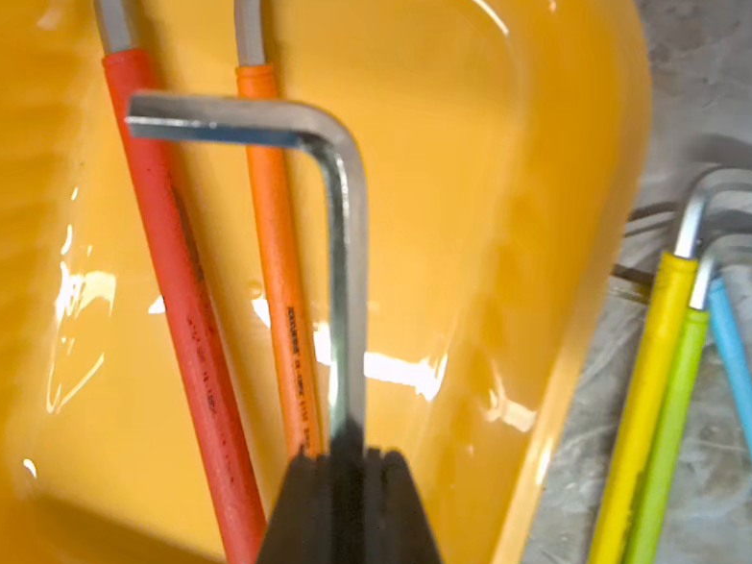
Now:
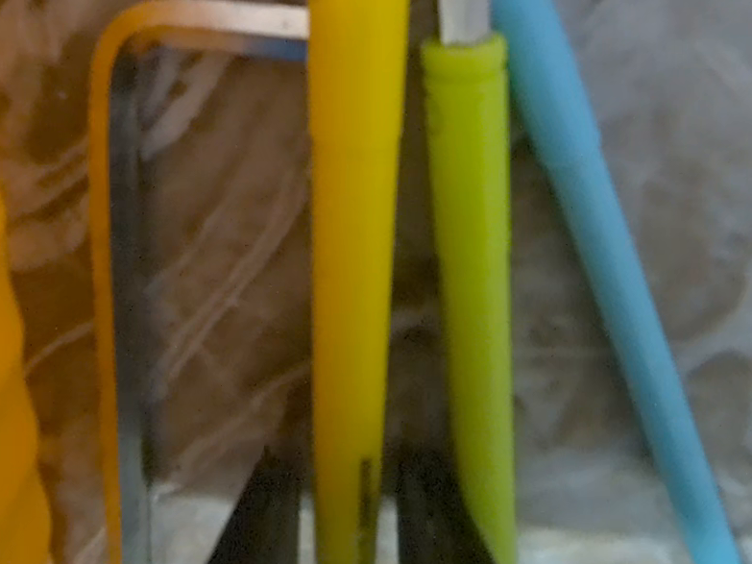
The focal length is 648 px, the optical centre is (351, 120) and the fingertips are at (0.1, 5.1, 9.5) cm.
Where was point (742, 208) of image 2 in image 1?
out of view
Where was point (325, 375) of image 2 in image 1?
[623, 431]
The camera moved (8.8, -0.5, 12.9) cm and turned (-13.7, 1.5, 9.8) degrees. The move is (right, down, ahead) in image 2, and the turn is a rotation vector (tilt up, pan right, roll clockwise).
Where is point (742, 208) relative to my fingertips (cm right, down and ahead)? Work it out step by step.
Same point in image 1: out of view, so can't triangulate
Depth ≈ 7.7 cm
Right of the camera = (x − centre x) × depth ÷ focal length = (742 − 351) × 7.7 ÷ 648 = 4.6 cm
Down from the camera = (y − centre y) × depth ÷ focal length = (208 − 120) × 7.7 ÷ 648 = 1.0 cm
Offset = (right, down, depth) − fingertips = (4.6, 1.0, 7.7) − (0.1, 5.1, 9.5) = (4.5, -4.1, -1.8) cm
If I closed now, would that point be between the fingertips? no
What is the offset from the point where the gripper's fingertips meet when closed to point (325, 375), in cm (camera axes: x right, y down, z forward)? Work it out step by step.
Same point in image 1: (623, 431)
Lens distortion: small
Corrected for the turn = (623, 431) rotated by (13.7, -1.5, -9.8) degrees = (617, 212)
Parallax in x = 617 − 325 = 292 px
Pixels from centre = 617 − 351 = 266 px
Depth = (focal length × move right − pixels from centre × move ahead) ÷ parallax = (648 × 8.8 − 266 × 12.9) ÷ 292 = (5702.4 − 3431.4) ÷ 292 = 2271 ÷ 292 = 7.8 cm
Right of the camera ≈ -0.3 cm
Down from the camera ≈ 2.9 cm
Offset = (right, down, depth) − fingertips = (-0.3, 2.9, 7.8) − (0.1, 5.1, 9.5) = (-0.4, -2.2, -1.7) cm
If I closed now, would that point be between the fingertips? no
